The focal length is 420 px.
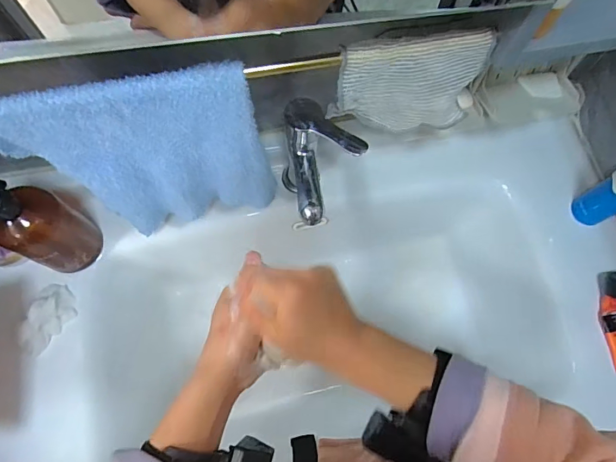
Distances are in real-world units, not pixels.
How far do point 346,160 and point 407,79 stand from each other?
0.854 feet

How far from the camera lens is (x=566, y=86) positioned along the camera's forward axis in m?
0.521

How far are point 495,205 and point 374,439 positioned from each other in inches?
17.74

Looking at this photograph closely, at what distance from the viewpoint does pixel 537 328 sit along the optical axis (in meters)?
0.610

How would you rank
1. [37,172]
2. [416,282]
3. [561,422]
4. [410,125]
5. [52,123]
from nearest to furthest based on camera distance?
1. [561,422]
2. [52,123]
3. [410,125]
4. [37,172]
5. [416,282]

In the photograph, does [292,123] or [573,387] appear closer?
[292,123]

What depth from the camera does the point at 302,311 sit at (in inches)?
12.96

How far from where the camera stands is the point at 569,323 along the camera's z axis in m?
0.584

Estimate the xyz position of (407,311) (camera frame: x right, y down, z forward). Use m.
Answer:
(0.177, 0.144, 0.737)

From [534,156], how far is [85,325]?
0.686 metres

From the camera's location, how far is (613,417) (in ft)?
1.735

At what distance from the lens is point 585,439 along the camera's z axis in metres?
0.286

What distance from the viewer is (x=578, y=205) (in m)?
0.610

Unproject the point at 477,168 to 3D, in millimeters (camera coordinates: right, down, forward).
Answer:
(271, -100, 659)

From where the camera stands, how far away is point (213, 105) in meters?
0.348

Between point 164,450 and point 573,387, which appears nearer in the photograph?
point 164,450

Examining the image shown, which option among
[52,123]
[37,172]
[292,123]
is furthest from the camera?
[37,172]

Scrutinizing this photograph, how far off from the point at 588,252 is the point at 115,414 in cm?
70.0

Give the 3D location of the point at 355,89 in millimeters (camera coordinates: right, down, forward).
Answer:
(41, -123, 362)

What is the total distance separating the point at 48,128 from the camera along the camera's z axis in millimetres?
339

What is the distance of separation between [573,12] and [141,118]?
412mm

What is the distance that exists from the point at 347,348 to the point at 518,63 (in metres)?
0.432

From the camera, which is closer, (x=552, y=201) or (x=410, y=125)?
(x=410, y=125)
